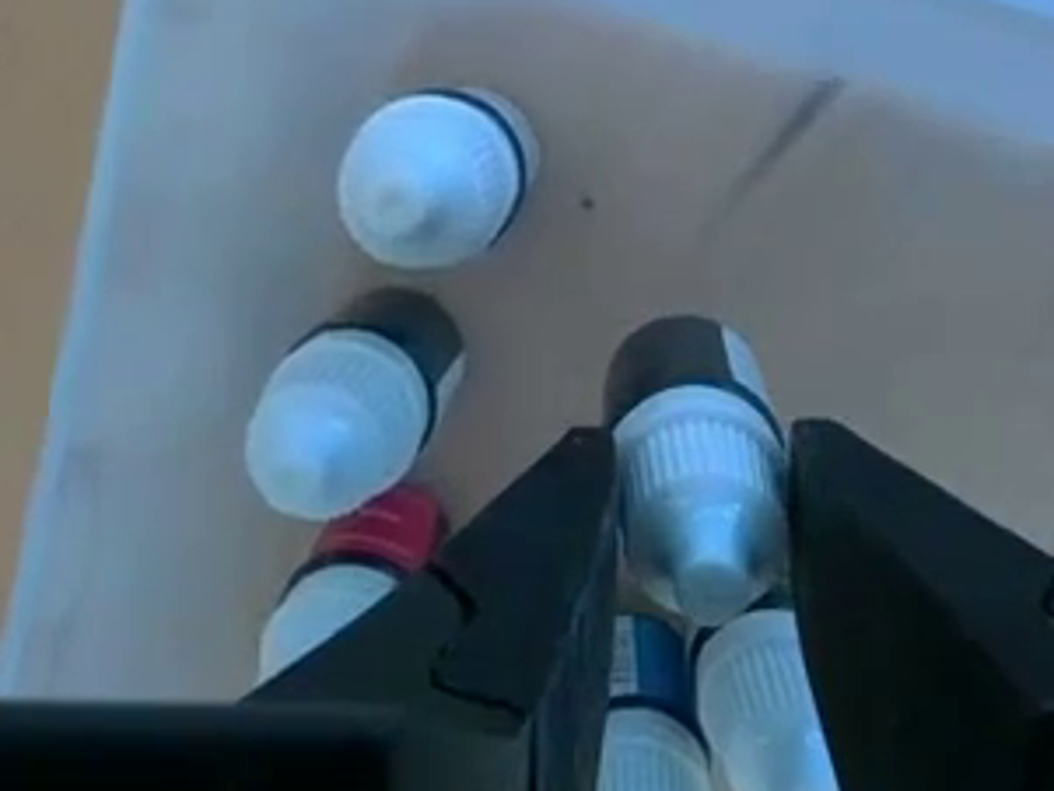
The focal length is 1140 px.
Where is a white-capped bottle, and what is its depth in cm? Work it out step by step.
Position in the image: (355, 400)
Endpoints: (296, 347), (413, 463)
Span in pixels = √((413 - 296)² + (463 - 347)²) = 165 px
Real span ≈ 1.7 cm
Depth = focal length · real span / span in pixels = 1140 · 1.7 / 165 = 11.7 cm
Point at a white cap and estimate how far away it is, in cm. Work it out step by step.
Position in the image: (432, 180)
Endpoints: (437, 92), (437, 267)
Span in pixels = 267 - 92 = 175 px
Real span ≈ 1.8 cm
Depth = focal length · real span / span in pixels = 1140 · 1.8 / 175 = 11.7 cm
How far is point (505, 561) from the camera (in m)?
0.074
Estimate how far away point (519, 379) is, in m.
0.153
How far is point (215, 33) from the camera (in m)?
0.147
